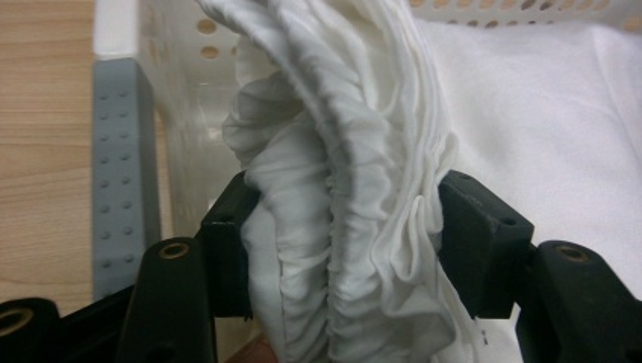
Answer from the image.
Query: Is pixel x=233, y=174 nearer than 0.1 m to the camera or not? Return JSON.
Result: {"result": false}
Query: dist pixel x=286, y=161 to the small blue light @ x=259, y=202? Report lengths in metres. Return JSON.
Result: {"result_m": null}
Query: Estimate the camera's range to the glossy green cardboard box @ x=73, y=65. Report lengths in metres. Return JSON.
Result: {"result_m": null}
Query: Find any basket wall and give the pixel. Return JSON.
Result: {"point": [188, 77]}
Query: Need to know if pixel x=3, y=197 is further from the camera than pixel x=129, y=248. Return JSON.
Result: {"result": true}
